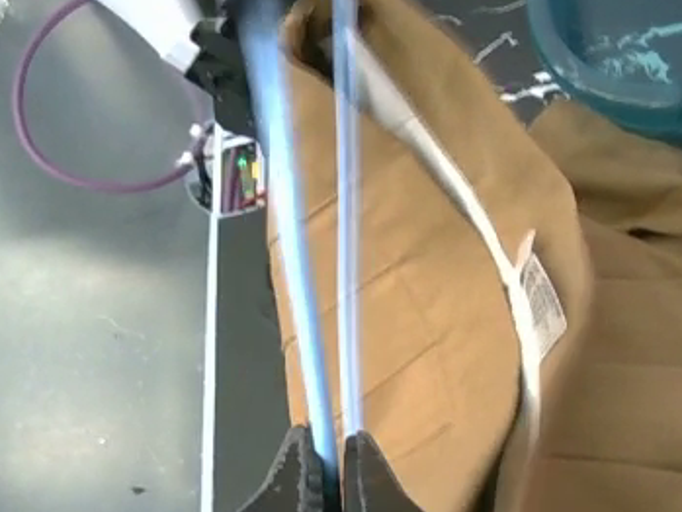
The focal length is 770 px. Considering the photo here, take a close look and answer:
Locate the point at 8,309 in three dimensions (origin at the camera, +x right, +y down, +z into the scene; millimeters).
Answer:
(-270, 44, 621)

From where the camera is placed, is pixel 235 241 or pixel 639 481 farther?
pixel 235 241

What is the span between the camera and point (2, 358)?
23.71 inches

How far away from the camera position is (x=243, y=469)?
1.607ft

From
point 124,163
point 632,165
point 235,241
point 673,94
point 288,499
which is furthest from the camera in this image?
point 124,163

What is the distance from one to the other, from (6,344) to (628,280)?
18.38 inches

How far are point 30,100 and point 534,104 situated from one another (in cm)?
45.2

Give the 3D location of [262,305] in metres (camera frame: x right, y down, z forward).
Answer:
(-0.055, 0.036, 0.536)

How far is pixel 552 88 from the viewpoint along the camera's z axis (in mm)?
528

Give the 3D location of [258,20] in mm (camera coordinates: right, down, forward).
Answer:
(-46, -129, 441)

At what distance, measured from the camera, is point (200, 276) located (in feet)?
1.857

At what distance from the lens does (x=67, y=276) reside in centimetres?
61.2

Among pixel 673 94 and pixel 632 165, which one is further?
pixel 632 165

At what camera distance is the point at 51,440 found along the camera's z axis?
1.818 ft

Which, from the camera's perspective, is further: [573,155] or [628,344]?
[573,155]

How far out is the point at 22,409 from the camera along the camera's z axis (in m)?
0.575

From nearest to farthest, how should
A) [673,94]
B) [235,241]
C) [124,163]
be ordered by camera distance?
1. [673,94]
2. [235,241]
3. [124,163]

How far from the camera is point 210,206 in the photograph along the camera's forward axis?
58.9 centimetres

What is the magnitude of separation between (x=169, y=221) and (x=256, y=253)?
87 mm

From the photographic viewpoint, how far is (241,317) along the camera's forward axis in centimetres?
53.7

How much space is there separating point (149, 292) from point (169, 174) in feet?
0.323

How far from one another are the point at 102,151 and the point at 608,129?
405 mm

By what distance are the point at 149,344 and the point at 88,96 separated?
0.252 m
